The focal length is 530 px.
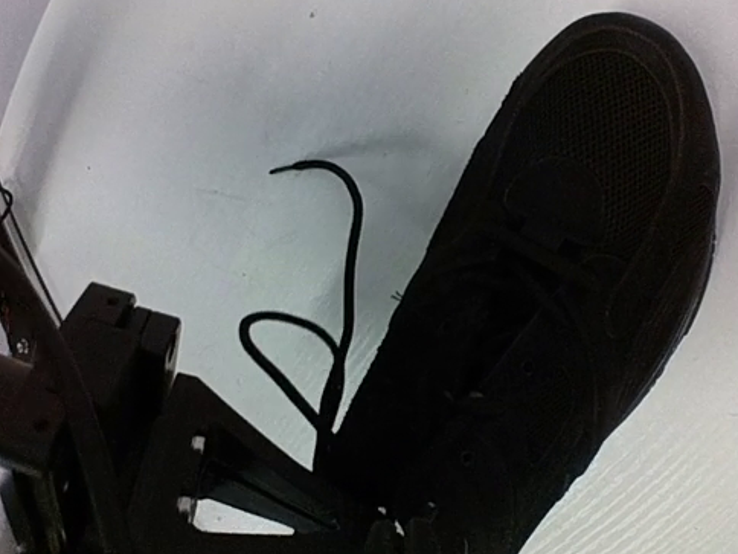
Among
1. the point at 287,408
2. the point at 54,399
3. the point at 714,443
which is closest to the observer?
the point at 54,399

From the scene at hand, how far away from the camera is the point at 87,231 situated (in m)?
0.386

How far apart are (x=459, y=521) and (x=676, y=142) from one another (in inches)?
5.14

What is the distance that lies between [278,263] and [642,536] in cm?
23.3

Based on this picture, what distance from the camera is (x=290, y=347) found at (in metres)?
0.287

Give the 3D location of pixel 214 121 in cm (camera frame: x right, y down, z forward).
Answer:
(-9.6, -9.5, 30.5)

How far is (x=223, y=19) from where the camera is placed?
11.71 inches

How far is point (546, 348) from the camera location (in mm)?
143

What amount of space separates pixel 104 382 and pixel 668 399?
0.674 ft

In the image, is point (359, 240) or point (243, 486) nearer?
point (243, 486)

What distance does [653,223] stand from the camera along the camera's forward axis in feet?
0.453

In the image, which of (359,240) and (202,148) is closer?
(359,240)

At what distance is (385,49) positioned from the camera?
0.244m

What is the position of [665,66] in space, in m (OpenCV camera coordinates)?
(0.089, -0.064, 0.132)

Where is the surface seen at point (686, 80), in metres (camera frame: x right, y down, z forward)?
(0.095, -0.060, 0.131)

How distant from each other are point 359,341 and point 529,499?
13.1 cm

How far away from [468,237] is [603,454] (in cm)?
12.6

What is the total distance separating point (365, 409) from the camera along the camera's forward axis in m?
0.162

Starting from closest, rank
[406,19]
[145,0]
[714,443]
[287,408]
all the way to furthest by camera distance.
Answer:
[714,443] → [406,19] → [287,408] → [145,0]

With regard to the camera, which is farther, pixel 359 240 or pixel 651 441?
pixel 359 240

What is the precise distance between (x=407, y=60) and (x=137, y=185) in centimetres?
21.6

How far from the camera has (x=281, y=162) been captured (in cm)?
28.0

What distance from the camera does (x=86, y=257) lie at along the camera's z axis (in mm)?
389
